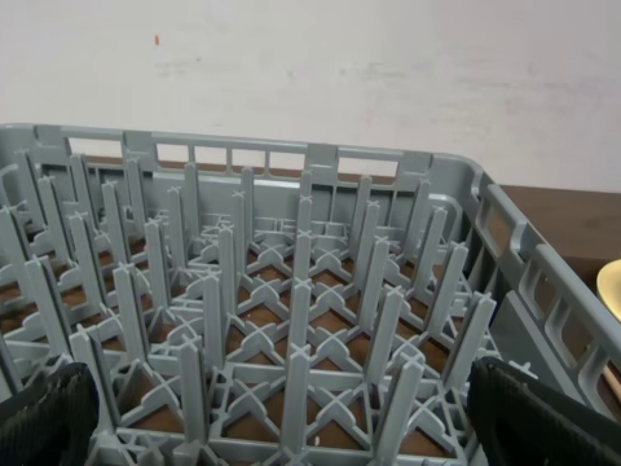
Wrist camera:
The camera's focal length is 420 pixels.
how far away is the pegs at x=296, y=399 from the camera in this shot
No need to be exact.
Answer:
~21 cm.
Compared with the spot at pixel x=214, y=187, is the spot at pixel x=167, y=25 closer to the camera?
Answer:
No.
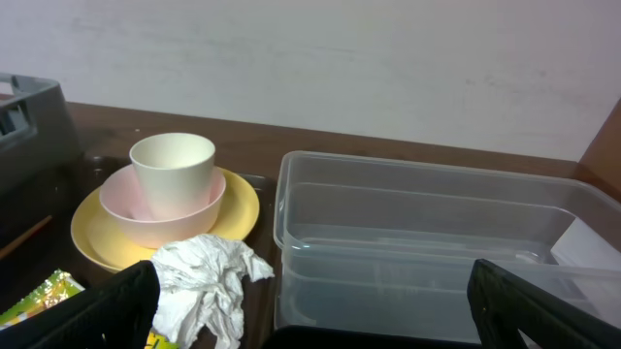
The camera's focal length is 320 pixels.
how far away is the tissue at x=210, y=276 from the camera in this shot
No need to be exact.
Answer:
~25 cm.
Compared with the spot at pixel x=596, y=256, is the spot at pixel x=114, y=30 closer to the camera?
Answer:
No.
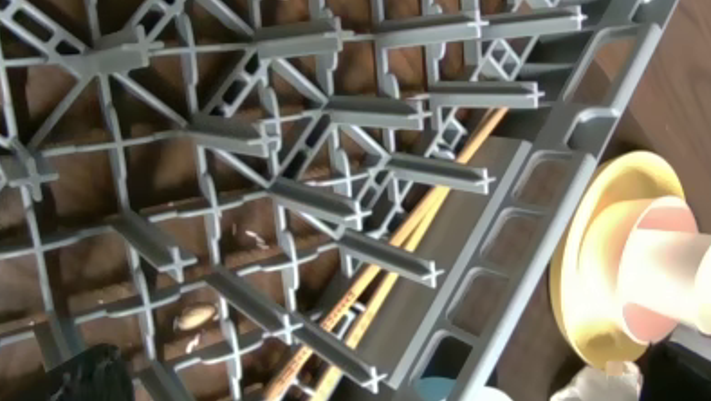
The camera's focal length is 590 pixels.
how far away is the spot at pixel x=17, y=210 from the camera in this shot
No need to be exact.
Answer:
~25 cm.
Compared with the spot at pixel x=513, y=22, is the spot at pixel x=31, y=0 closer to the camera?
Answer:
Yes.
